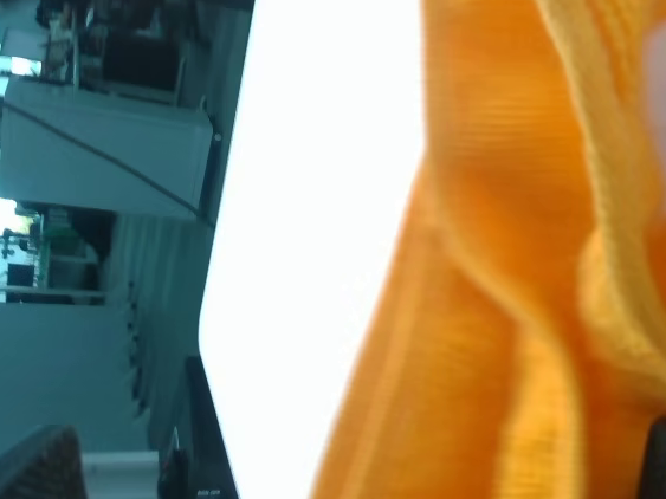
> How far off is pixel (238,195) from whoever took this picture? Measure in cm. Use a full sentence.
The camera sees pixel (238,195) at a depth of 49.3 cm.
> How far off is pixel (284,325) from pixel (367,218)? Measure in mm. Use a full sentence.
The straight-line distance between pixel (367,218) and pixel (284,325) is 116 mm.
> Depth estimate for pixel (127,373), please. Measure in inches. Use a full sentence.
The camera is separated from pixel (127,373) by 147.5 in.
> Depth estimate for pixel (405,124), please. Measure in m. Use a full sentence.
The camera is separated from pixel (405,124) by 0.279 m.
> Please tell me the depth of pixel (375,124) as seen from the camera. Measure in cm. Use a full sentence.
Measured from the camera, pixel (375,124) is 30.3 cm away.
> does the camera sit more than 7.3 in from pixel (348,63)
yep
